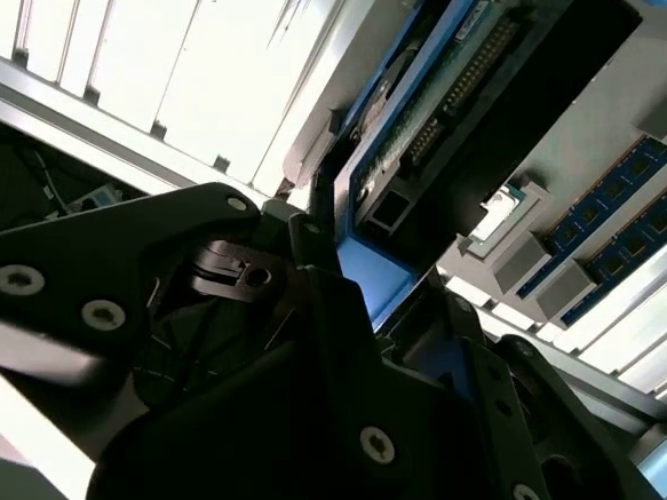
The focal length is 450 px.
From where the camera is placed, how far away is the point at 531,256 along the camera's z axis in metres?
0.26

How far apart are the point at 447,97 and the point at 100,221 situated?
7.5 cm

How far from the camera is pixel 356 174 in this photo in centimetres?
13.5

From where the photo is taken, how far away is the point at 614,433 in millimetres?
372

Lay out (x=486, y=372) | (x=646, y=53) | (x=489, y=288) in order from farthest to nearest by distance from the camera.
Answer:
(x=489, y=288), (x=646, y=53), (x=486, y=372)

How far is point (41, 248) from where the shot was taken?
0.231 feet

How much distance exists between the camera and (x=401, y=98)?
0.13 meters

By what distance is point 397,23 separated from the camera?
0.727 feet

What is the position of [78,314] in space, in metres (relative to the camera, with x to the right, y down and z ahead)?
(-0.036, 0.009, 0.063)

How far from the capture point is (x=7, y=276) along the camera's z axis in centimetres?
6.3

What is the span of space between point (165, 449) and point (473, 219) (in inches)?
3.14

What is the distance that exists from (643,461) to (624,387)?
0.06 meters

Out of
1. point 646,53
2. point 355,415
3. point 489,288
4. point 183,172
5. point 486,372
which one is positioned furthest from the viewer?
point 489,288

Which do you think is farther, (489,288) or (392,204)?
(489,288)

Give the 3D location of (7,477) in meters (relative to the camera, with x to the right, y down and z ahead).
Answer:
(-1.176, 0.822, 1.583)

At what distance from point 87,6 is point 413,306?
0.22 meters

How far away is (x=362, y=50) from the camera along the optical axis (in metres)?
0.23

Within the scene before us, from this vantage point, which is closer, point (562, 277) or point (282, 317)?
point (282, 317)

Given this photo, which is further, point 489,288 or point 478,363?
point 489,288

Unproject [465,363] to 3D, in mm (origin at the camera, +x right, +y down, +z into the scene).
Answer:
(28, 24, 96)

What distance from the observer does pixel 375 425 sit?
6.7 cm

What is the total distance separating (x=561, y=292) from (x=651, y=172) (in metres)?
0.09

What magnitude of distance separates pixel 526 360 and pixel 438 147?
5.9cm
